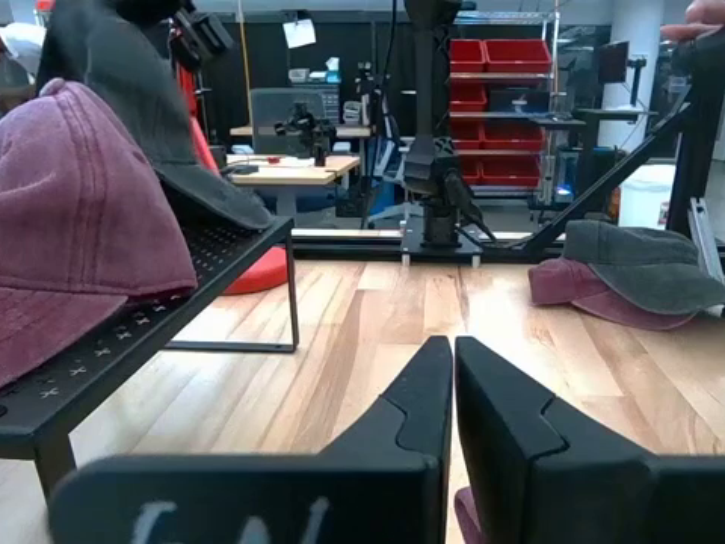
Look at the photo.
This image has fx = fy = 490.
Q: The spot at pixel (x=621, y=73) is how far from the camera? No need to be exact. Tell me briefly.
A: I'd say 3.60m.
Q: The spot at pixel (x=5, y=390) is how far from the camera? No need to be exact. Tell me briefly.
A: I'd say 0.21m.
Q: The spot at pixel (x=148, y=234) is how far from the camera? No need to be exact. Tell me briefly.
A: I'd say 0.29m.
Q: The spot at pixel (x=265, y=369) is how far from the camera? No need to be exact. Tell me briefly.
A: I'd say 0.48m.
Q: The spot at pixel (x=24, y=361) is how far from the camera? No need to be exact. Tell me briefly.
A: I'd say 0.22m.
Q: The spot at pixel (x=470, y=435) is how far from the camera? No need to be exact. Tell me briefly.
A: I'd say 0.09m.
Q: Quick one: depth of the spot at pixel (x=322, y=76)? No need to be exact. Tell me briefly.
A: 4.27m or so.
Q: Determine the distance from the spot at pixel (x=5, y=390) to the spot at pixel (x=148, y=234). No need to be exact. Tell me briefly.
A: roughly 0.11m
